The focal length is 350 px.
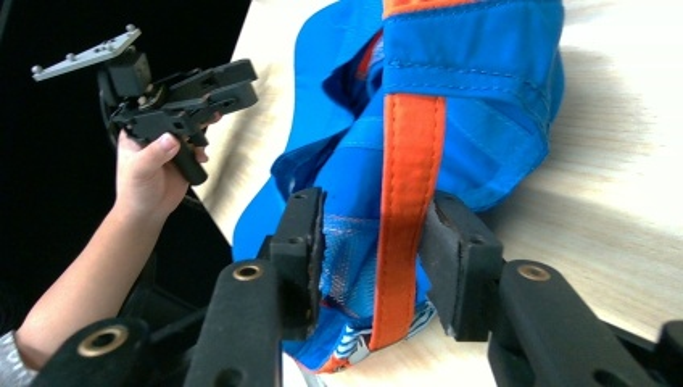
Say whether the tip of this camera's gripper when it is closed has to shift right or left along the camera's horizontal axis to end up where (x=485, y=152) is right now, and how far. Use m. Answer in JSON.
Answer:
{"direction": "right", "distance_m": 0.039}

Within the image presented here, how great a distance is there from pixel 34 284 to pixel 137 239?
3.248 feet

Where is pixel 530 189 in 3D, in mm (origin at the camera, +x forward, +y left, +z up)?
(125, -68, 1)

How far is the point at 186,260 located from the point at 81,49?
0.714 m

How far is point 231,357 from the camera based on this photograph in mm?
49

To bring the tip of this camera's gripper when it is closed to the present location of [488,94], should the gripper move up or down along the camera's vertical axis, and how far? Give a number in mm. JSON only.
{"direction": "up", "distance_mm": 32}

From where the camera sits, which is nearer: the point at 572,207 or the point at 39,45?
the point at 572,207

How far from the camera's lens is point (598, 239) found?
0.105 m

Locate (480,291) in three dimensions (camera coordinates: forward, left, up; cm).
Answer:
(7.3, -2.9, -2.0)

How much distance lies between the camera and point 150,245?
400mm

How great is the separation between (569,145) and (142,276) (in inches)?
18.12

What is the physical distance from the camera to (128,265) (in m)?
0.386

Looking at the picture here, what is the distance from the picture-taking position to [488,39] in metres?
0.085

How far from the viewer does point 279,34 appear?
15.45 inches

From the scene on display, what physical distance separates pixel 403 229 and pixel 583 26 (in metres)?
0.106

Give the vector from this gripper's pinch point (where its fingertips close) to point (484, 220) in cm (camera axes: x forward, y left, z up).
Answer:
(2.1, -4.6, -0.4)

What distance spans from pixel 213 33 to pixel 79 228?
71.5 cm

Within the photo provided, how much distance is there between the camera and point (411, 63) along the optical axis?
82mm

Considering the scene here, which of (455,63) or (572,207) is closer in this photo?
(455,63)

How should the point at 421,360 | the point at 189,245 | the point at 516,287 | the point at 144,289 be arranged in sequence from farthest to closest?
1. the point at 189,245
2. the point at 144,289
3. the point at 421,360
4. the point at 516,287

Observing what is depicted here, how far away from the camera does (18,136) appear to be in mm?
916

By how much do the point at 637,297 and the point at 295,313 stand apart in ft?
0.305

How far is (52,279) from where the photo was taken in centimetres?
106.1

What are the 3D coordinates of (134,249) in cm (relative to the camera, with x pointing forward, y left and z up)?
(38.2, 22.6, -6.1)

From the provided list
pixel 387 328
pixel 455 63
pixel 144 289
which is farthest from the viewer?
pixel 144 289

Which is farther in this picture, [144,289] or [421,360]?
[144,289]

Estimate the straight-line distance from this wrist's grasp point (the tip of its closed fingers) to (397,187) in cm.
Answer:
3.0
